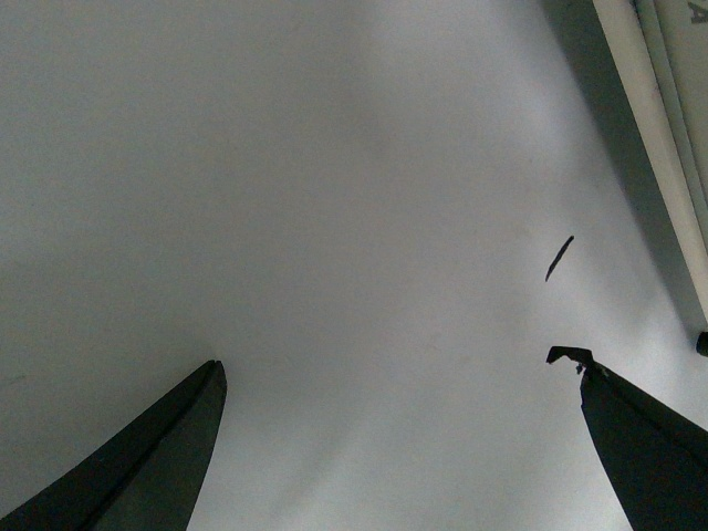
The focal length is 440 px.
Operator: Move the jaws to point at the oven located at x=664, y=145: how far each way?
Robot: 8.9 cm to the right, then 3.5 cm up.
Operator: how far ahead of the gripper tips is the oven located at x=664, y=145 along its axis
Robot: About 6.1 cm.
